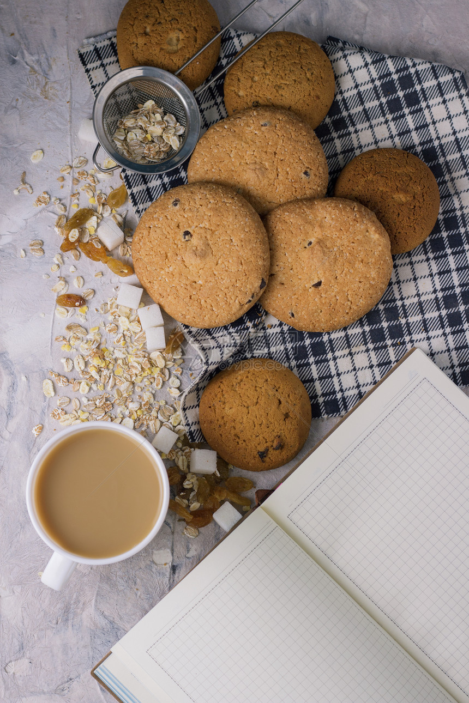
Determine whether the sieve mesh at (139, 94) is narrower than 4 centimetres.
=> no
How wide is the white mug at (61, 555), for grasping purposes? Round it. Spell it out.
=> eight centimetres
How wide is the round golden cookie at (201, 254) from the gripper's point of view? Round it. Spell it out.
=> nine centimetres
